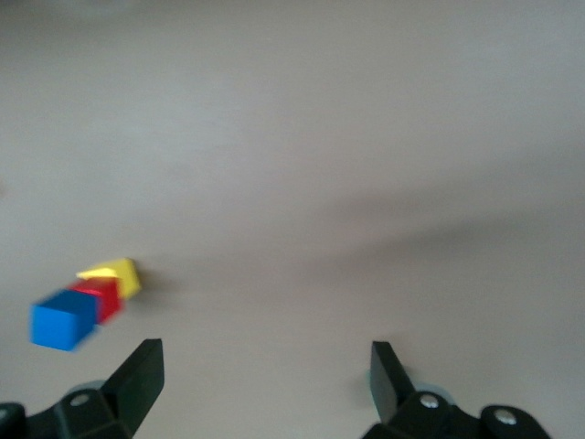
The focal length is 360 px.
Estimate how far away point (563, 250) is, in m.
0.499
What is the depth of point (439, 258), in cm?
51.1
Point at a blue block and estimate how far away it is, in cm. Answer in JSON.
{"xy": [64, 319], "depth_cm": 39.2}
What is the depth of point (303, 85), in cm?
47.3
